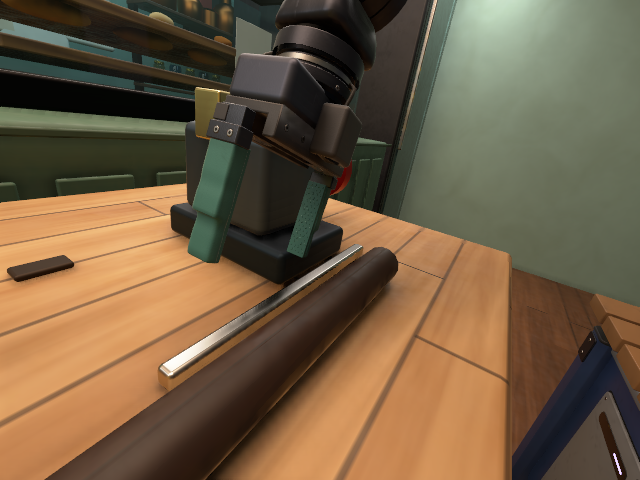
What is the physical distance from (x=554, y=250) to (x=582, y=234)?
9.06 inches

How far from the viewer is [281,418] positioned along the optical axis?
180mm

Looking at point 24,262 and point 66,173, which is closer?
point 24,262

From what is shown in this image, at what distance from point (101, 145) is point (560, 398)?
0.93m

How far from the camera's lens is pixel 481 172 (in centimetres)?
269.9

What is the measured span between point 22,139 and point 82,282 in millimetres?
377

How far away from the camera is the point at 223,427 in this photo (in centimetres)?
13.8

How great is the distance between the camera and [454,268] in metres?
0.43

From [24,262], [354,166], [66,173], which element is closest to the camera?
[24,262]

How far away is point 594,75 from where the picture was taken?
2154 millimetres

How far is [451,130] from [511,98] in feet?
1.65

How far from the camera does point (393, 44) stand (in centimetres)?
201.7

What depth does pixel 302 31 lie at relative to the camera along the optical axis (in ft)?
0.62

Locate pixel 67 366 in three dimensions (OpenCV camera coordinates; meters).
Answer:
(-0.167, 0.084, 0.191)

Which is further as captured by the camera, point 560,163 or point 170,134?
point 560,163

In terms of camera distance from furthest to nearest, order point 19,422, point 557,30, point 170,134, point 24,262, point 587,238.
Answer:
point 587,238
point 557,30
point 170,134
point 24,262
point 19,422

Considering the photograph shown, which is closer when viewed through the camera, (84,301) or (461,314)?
(84,301)

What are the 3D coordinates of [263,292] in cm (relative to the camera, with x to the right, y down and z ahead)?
(-5.9, 5.5, 30.1)

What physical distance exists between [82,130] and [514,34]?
3.08 metres

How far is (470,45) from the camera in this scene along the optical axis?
250.5 cm

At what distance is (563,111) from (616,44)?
47.6 cm

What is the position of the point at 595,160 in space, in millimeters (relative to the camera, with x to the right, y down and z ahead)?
(2164, -625, 2266)

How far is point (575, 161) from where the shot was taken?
2330 mm
